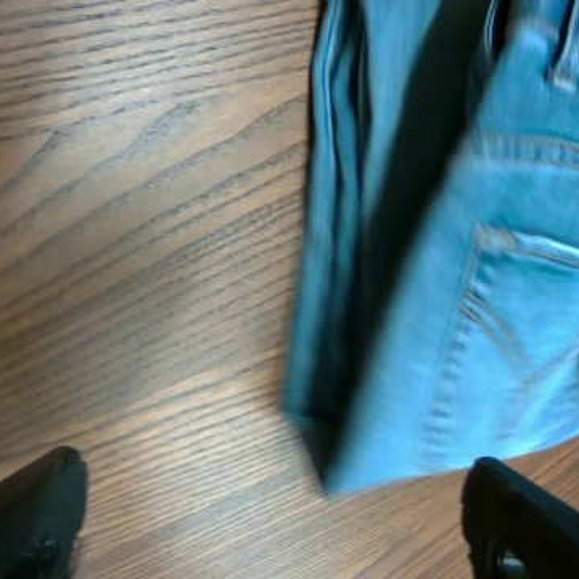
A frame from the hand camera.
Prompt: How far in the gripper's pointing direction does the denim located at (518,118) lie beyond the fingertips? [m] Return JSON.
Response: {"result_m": 0.19}

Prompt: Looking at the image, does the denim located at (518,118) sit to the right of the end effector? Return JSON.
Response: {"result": true}

